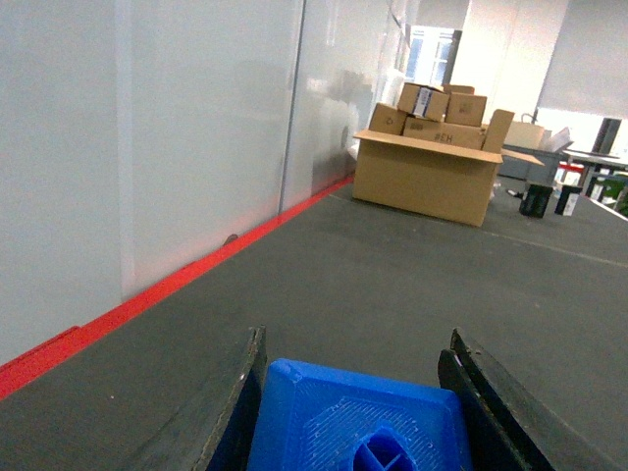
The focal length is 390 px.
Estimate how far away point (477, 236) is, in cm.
122.3
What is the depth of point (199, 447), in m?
0.060
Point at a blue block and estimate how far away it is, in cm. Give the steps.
Location: (326, 419)
Opposite edges: (259, 415), (461, 415)
Span in pixels = 461 - 259 = 202 px
True span: about 3.9 cm
Distance from the camera = focal length * true span / span in pixels = 390 * 3.9 / 202 = 7.5 cm
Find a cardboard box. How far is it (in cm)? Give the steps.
Location: (465, 110)
Opposite edges: (447, 106), (483, 111)
Span in pixels = sqrt((483 - 447)^2 + (111 - 106)^2) = 36 px
True span: about 11.7 cm
Distance from the camera = focal length * true span / span in pixels = 390 * 11.7 / 36 = 126.8 cm
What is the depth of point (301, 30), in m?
1.047
